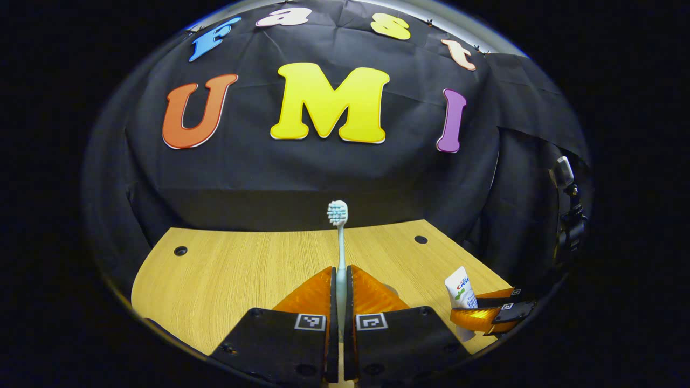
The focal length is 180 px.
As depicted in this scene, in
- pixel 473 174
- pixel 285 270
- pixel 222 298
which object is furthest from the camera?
pixel 473 174

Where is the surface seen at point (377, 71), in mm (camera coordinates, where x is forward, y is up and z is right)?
(412, 466, 113)

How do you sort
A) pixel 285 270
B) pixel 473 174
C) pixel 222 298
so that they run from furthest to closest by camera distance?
pixel 473 174
pixel 285 270
pixel 222 298

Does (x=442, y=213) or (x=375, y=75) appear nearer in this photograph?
(x=375, y=75)

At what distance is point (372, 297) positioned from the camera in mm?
93

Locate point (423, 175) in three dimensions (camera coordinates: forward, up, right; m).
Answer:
(0.609, 0.097, 0.312)

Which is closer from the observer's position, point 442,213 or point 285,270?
point 285,270

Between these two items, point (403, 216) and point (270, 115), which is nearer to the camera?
point (270, 115)

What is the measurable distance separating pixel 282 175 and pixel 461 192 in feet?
2.44

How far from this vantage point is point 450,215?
69.6cm

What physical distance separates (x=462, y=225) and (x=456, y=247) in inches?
12.00

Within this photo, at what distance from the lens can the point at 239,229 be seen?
1.703 feet

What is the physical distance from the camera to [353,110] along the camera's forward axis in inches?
18.19

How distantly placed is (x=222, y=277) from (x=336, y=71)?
29.31 inches

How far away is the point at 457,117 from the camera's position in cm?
49.6

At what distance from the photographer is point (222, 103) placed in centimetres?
33.9

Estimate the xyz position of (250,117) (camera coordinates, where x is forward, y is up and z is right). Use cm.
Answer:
(39.3, 26.0, -26.6)

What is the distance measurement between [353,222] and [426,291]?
14.77 inches

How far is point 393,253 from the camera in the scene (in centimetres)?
50.7

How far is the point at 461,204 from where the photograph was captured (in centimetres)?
68.7

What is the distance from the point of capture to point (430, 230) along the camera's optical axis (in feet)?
2.15

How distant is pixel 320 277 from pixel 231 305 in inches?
13.03

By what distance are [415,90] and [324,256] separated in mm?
696
